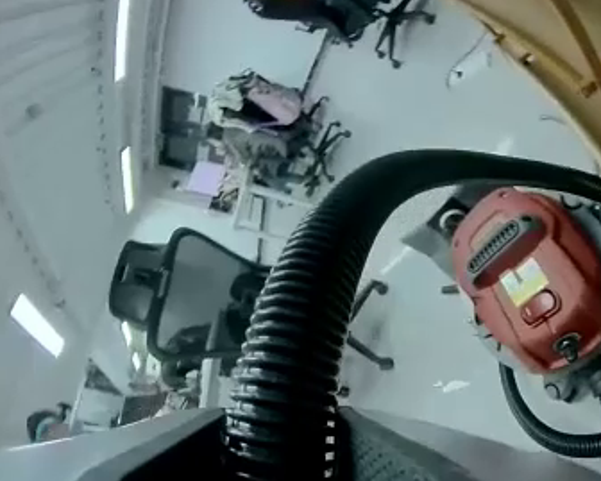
Q: Estimate the extra distance from the camera to the surface at (90, 215) compared with the surface at (457, 58).
A: 2.35 metres.
Q: Tell me the distance from the viewpoint to the surface at (412, 299).
A: 1.20 metres.
Q: depth from camera for the surface at (369, 113)
A: 2.16 metres.
Q: Distance from the surface at (90, 215) to the surface at (43, 297)?
A: 1.52 metres.
